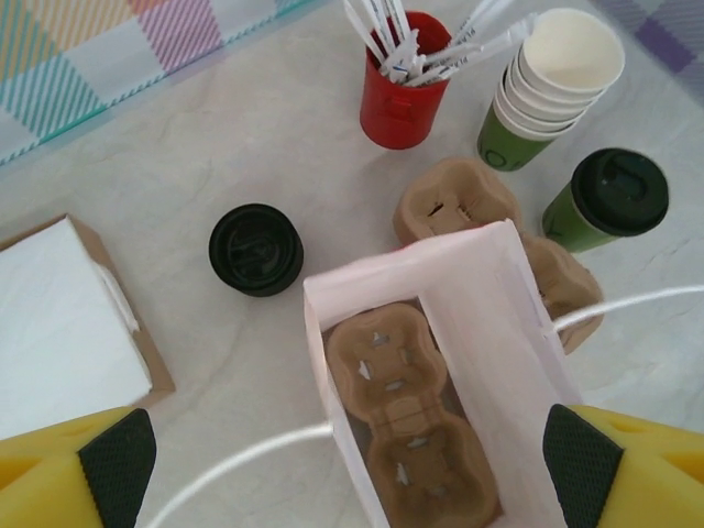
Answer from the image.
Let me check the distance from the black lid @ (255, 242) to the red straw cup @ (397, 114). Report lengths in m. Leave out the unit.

0.203

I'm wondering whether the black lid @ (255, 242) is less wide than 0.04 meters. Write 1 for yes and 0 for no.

0

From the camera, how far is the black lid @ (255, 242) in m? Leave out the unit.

0.448

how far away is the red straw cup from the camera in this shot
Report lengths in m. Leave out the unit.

0.461

